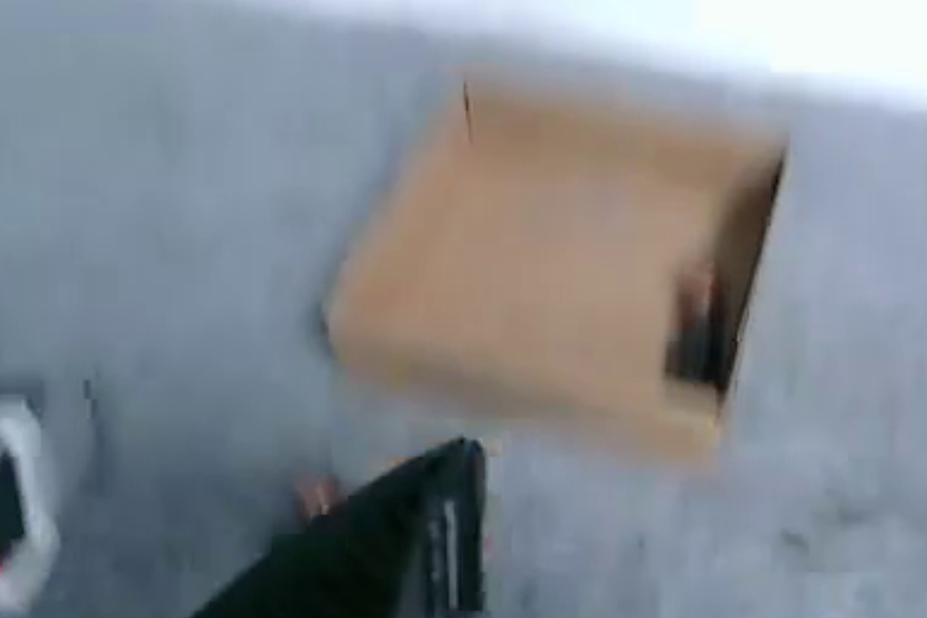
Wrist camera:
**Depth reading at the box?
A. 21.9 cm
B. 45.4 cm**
B

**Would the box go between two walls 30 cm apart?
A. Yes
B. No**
A

